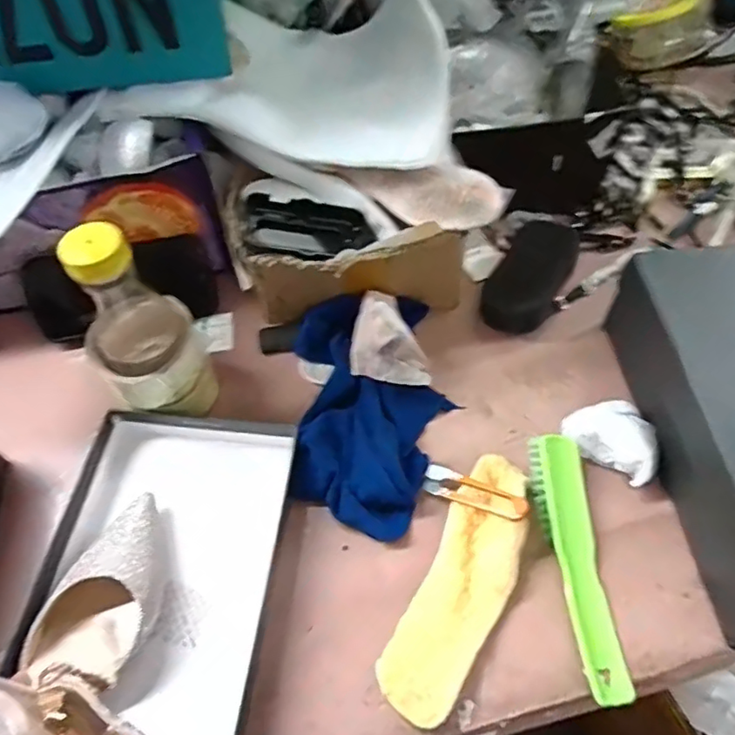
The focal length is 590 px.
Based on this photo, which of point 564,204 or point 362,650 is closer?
point 362,650

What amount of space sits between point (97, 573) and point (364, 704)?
8.12 inches

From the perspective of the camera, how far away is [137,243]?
1.824 feet

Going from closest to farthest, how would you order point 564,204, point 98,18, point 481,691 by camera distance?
point 481,691 → point 98,18 → point 564,204

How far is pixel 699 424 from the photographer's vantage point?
1.442 ft

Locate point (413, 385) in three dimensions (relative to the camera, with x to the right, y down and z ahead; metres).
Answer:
(0.039, 0.015, 0.512)

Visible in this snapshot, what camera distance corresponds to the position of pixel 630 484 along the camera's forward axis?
1.563 ft

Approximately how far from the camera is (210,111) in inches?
20.71

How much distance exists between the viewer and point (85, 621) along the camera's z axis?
1.377ft

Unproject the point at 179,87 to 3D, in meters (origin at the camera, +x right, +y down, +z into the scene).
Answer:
(-0.166, -0.248, 0.526)

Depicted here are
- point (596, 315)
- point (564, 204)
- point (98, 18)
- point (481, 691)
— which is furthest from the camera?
point (564, 204)

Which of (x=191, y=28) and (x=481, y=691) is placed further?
(x=191, y=28)

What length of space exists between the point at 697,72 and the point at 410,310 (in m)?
0.575

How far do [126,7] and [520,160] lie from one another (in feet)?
1.238

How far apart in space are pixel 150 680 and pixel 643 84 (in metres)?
0.831

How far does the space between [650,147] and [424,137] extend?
313 mm

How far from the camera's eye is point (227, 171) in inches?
21.81

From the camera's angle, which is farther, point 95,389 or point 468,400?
point 95,389

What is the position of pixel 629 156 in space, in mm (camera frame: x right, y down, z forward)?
(294, -237, 667)

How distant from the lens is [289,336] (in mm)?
565

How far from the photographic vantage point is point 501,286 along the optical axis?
56.8 cm

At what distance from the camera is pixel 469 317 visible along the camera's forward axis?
0.584m

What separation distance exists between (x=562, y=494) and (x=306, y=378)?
0.243 meters
